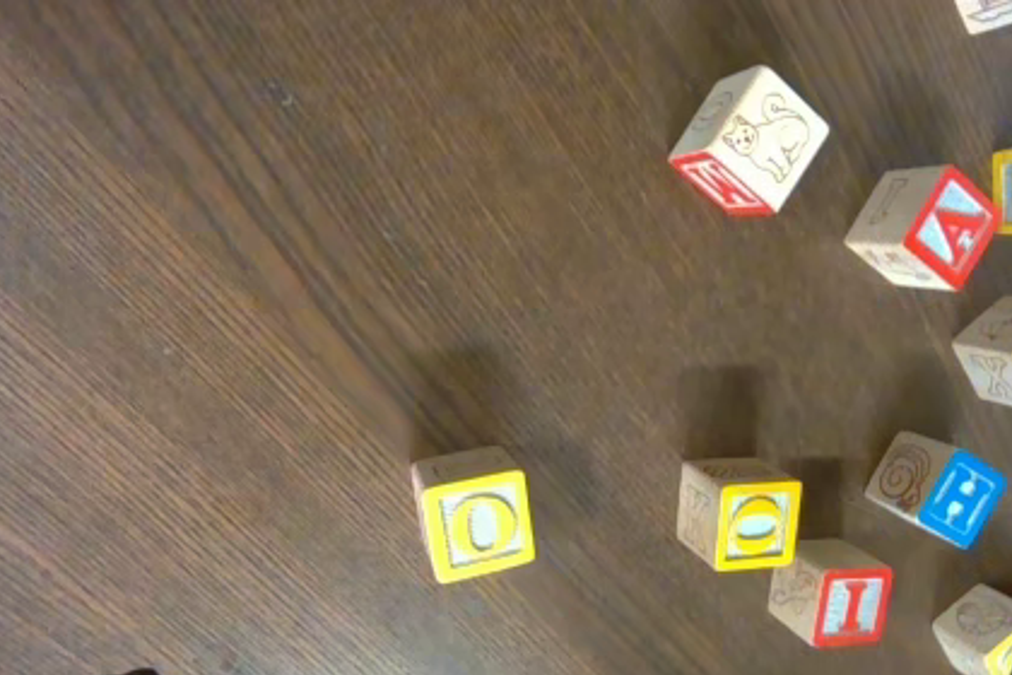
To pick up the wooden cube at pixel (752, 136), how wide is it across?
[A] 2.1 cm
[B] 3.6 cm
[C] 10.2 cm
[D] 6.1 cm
[B]
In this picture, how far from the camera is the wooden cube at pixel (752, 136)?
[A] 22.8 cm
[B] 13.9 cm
[A]
